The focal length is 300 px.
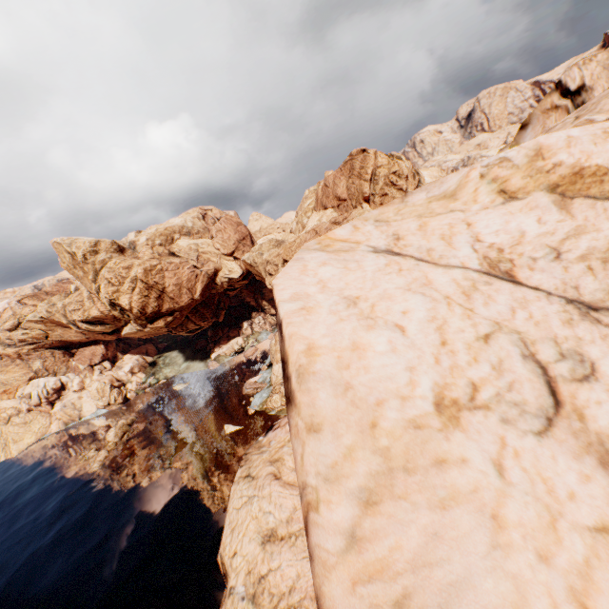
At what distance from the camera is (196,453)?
167 ft

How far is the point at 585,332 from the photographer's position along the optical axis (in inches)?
225

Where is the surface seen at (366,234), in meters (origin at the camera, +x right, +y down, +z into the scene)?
(1.63, -1.83, 7.98)

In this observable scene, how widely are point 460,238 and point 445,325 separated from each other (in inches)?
122

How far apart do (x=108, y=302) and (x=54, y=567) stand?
152 feet

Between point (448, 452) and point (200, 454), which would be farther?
point (200, 454)

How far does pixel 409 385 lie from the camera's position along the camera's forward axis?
4828mm

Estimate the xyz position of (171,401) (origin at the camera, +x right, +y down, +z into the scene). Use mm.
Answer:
(-32668, 23769, 74938)

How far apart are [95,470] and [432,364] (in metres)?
72.6

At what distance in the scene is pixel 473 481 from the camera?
3.90 meters

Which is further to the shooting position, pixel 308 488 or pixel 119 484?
pixel 119 484

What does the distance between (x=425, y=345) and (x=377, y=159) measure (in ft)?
217

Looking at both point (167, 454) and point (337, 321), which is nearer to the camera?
point (337, 321)

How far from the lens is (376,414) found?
4422 mm

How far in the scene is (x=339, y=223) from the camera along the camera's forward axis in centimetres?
6369

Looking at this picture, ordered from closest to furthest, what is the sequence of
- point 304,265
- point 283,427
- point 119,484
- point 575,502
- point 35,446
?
point 575,502 < point 304,265 < point 283,427 < point 119,484 < point 35,446

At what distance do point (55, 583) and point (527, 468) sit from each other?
5507 centimetres

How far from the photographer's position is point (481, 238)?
743 centimetres

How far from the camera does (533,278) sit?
256 inches

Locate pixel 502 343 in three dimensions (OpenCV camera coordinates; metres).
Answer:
(3.54, 0.71, 5.44)

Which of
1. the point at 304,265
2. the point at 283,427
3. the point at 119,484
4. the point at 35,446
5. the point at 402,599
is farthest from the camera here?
the point at 35,446

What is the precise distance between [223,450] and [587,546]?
5260cm

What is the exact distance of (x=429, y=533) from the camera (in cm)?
360
